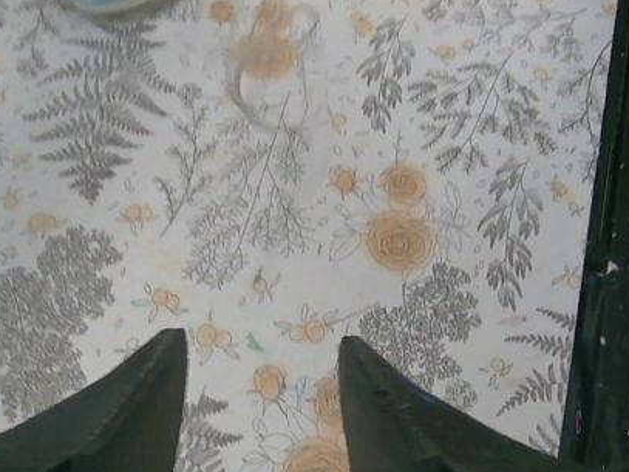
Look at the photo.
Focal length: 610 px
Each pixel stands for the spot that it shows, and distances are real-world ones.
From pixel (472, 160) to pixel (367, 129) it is 7 centimeters.
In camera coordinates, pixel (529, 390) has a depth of 33 centimeters.
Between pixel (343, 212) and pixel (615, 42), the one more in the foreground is pixel (343, 212).
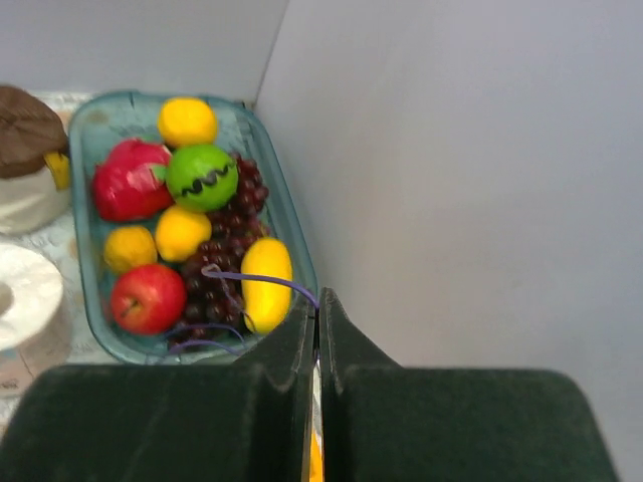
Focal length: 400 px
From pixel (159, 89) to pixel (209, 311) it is 40 centimeters.
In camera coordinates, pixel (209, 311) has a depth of 43 centimeters.
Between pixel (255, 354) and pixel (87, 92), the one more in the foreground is pixel (255, 354).
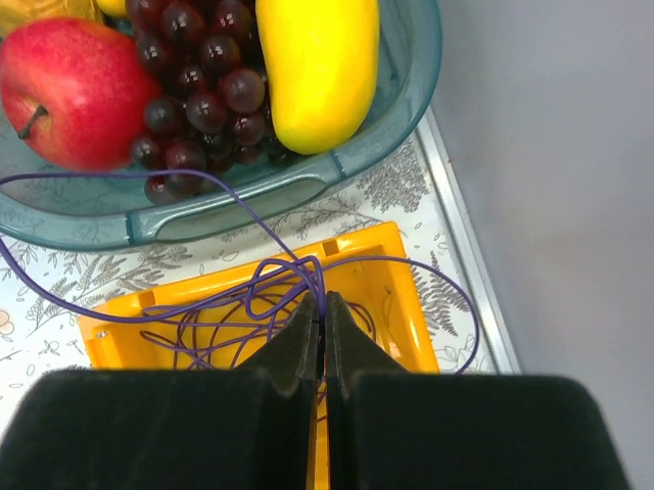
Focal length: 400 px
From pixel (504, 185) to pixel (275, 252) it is 16 centimeters.
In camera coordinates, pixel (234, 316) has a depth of 26 centimeters.
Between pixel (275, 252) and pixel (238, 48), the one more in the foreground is pixel (238, 48).
